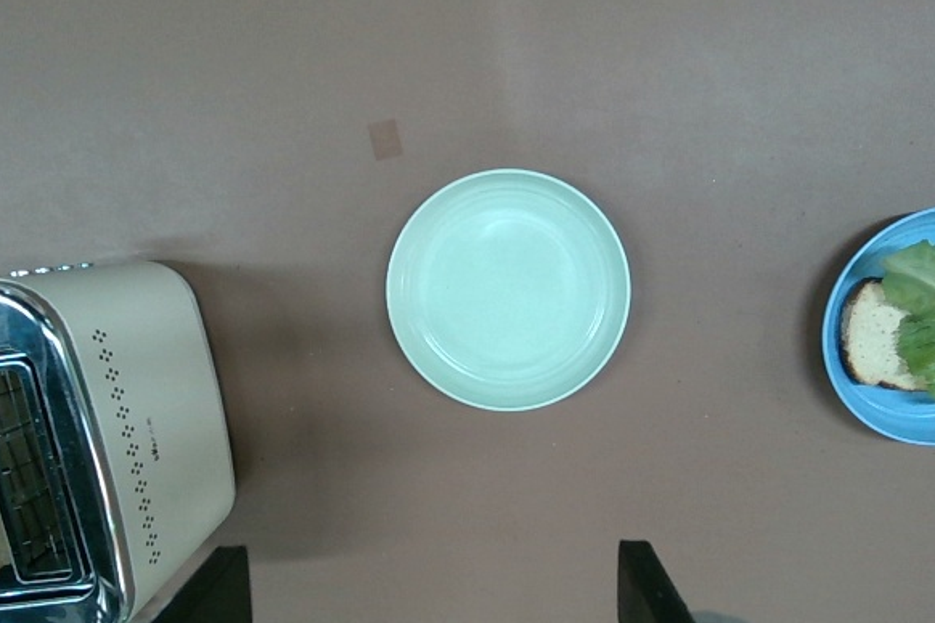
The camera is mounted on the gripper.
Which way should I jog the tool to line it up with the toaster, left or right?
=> Left.
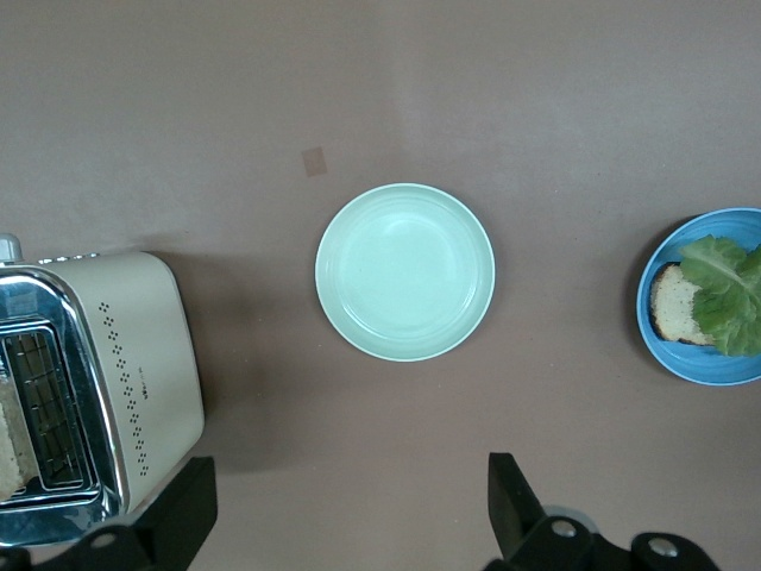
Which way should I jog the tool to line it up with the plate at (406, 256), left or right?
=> Right.
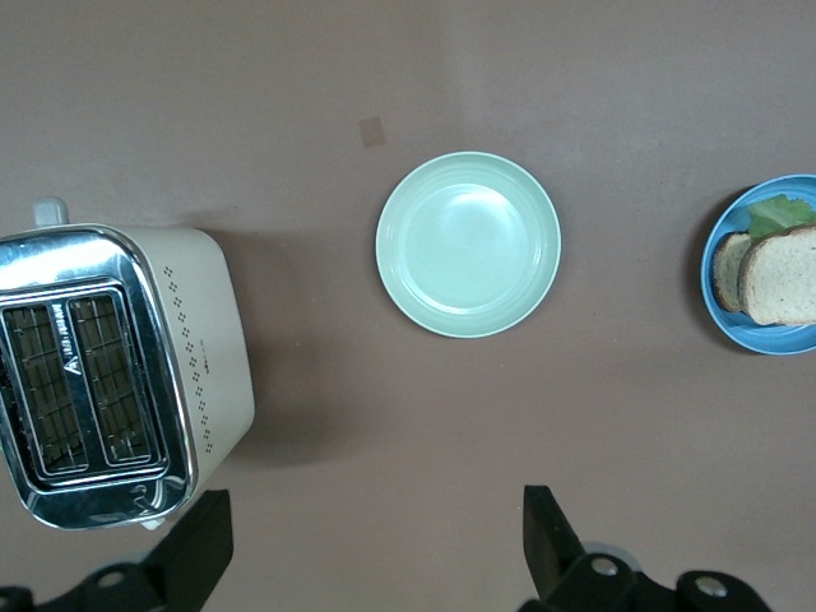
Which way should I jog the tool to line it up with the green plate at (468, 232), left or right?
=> Right.
